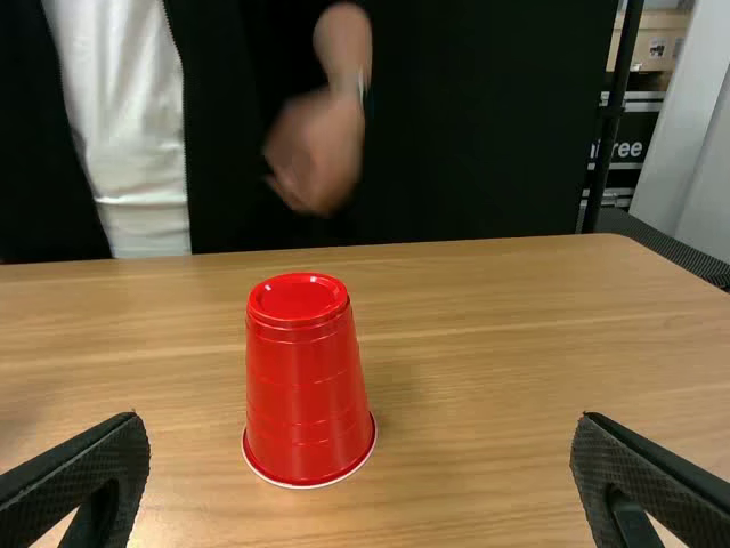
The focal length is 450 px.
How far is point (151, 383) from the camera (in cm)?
37.4
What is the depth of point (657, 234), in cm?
175.4
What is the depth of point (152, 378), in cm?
38.1
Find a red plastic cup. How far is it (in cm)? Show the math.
Location: (310, 422)
Edge pixels: (309, 273), (309, 488)
Span in pixels = 488 - 273 = 215 px
Actual span ~ 13.7 cm
Distance from the camera = focal length * actual span / span in pixels = 450 * 13.7 / 215 = 28.7 cm
